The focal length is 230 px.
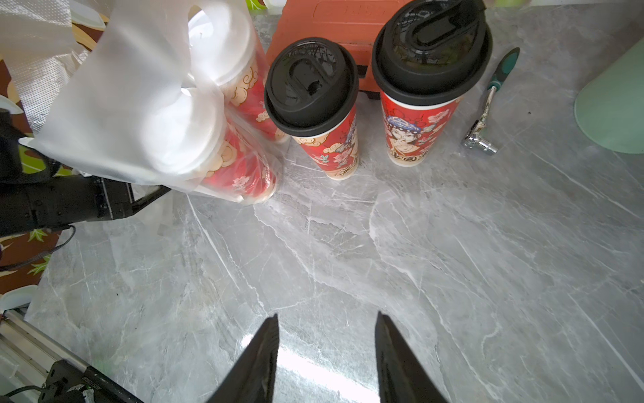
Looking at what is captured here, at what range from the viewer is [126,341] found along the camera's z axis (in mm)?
390

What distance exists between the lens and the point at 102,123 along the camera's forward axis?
155 mm

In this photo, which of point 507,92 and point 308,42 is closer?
point 308,42

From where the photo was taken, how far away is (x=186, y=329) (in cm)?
36.7

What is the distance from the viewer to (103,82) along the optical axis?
0.460ft

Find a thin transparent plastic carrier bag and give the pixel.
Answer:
[132,104]

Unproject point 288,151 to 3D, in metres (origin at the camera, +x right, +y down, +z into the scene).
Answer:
(-0.056, -0.080, 0.394)

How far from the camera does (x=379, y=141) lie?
14.01 inches

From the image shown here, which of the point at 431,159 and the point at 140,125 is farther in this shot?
the point at 431,159

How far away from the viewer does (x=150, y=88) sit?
0.162 meters

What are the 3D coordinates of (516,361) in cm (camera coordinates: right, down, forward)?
(22.3, 17.0, 25.6)

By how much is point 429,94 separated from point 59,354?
70.7cm

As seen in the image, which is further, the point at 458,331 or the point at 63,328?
the point at 63,328

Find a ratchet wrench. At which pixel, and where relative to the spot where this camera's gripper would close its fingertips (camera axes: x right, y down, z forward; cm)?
(488,104), offset (23.0, -17.4, 21.5)

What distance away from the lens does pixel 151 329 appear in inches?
15.08

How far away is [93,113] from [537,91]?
0.488 meters

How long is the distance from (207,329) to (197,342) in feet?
0.080

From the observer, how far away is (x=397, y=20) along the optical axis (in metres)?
0.182

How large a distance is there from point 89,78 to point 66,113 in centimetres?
2.4
